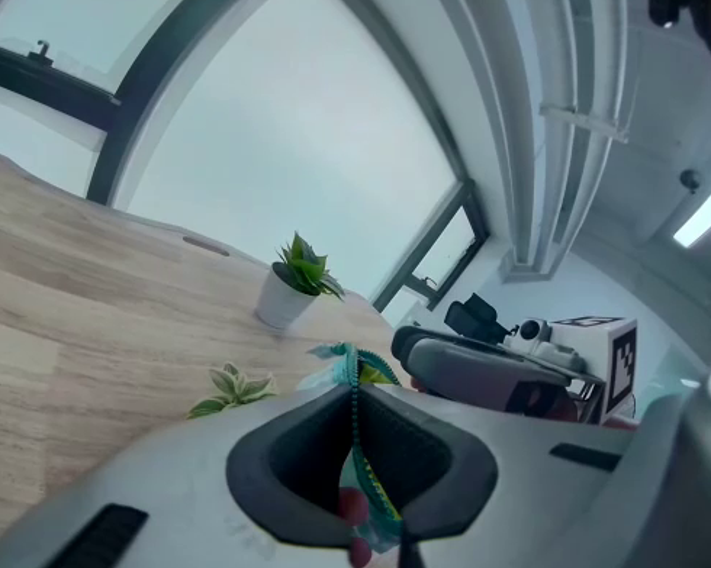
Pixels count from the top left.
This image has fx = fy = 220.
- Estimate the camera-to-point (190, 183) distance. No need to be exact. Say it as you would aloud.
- Sixty-four centimetres.
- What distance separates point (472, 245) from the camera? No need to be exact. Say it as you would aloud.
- Two hundred ten centimetres.
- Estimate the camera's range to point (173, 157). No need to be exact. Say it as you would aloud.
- Fifty-five centimetres.
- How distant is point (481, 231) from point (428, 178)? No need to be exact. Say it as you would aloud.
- One hundred centimetres.
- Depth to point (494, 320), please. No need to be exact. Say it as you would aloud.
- One hundred sixty-nine centimetres.
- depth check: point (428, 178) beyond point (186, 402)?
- Yes.
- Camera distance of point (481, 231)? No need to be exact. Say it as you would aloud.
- One hundred ninety-three centimetres.
